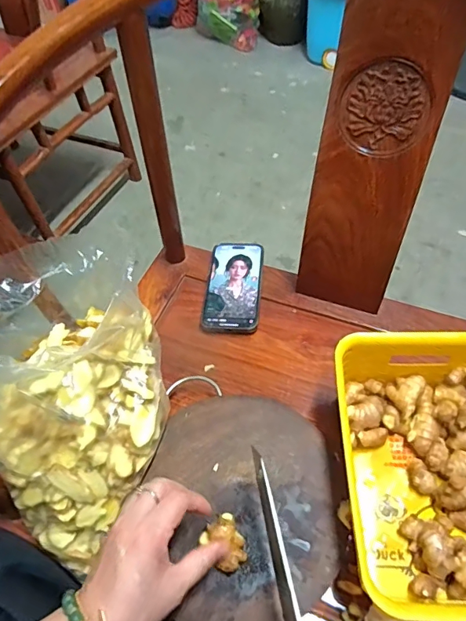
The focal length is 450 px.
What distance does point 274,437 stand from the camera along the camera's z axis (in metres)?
0.488

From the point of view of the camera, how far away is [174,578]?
35.0 centimetres

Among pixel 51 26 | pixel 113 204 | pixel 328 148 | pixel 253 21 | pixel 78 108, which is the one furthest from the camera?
pixel 253 21

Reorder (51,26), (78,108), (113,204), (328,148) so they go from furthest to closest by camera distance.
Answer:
1. (113,204)
2. (78,108)
3. (328,148)
4. (51,26)

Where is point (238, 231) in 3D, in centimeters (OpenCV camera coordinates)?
(1.5, -22.8, 129.6)

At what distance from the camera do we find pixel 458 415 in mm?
487

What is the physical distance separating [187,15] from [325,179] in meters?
1.886

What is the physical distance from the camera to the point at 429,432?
496 mm

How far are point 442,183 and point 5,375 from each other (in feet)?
4.681

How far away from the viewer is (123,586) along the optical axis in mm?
328

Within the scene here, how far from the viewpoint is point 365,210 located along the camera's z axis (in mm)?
532

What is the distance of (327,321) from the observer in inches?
24.51

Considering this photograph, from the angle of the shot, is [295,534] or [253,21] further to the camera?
[253,21]

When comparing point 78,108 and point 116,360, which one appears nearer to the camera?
point 116,360

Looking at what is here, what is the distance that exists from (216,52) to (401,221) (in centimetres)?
169.9

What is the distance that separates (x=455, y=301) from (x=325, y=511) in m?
0.826

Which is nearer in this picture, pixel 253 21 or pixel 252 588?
pixel 252 588

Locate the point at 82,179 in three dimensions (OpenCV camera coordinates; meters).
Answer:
(-0.482, -0.419, 1.438)

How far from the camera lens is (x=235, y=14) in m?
1.795

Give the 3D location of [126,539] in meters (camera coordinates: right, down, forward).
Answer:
(-0.082, 0.175, 0.343)

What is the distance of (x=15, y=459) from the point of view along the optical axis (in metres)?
0.440

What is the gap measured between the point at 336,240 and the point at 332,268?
0.149ft

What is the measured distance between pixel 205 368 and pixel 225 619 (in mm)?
276
